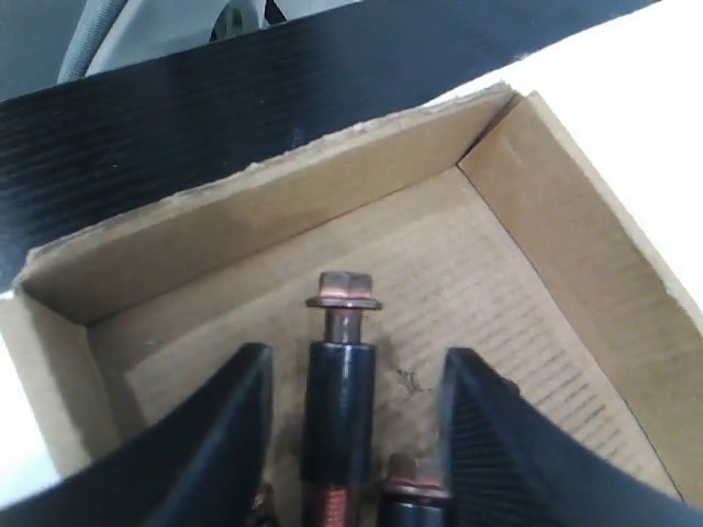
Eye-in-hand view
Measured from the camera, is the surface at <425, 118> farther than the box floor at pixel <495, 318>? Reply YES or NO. NO
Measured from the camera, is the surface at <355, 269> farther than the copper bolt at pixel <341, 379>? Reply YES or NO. YES
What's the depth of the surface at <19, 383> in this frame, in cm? The depth is 10.5 cm.
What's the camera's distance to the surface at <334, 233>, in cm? Maybe 17.9 cm.
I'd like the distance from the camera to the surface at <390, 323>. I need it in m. That's 0.172 m.
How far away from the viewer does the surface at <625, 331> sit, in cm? Roughly 17.2 cm from the viewpoint.
